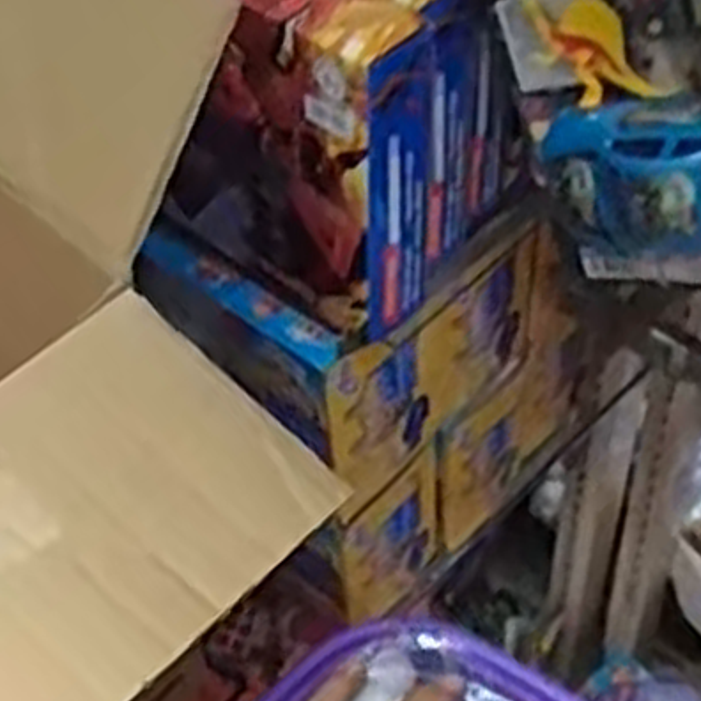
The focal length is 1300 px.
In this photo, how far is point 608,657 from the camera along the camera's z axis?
53.55 inches

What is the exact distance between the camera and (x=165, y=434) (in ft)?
1.748

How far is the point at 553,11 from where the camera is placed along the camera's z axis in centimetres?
63.0

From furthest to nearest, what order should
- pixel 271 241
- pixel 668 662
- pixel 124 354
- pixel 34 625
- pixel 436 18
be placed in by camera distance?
1. pixel 668 662
2. pixel 271 241
3. pixel 436 18
4. pixel 124 354
5. pixel 34 625

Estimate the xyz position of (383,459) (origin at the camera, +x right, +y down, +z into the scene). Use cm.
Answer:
(2.2, 7.2, 86.3)

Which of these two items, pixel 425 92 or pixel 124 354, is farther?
pixel 425 92

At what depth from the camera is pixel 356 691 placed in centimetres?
52.7

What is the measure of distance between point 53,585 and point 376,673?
0.143 meters

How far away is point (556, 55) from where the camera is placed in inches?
24.66

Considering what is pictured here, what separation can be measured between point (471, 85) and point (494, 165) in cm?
8.3

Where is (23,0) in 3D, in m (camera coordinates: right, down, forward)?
(-0.266, -0.285, 1.053)

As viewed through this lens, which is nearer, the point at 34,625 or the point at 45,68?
the point at 34,625

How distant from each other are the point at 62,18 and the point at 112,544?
67.8 centimetres

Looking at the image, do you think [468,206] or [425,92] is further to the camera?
[468,206]

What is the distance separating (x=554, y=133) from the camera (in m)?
0.646

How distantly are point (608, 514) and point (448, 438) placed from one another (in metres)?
0.384

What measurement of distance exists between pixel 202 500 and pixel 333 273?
0.755 ft

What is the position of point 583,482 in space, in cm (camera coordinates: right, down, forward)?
(22.3, 12.6, 124.9)

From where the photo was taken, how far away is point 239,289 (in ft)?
2.631

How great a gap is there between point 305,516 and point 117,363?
0.104 m

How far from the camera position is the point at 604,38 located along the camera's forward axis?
24.06 inches

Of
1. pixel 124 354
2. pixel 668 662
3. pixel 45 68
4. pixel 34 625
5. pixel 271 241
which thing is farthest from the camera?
pixel 668 662

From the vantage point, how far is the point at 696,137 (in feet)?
1.865
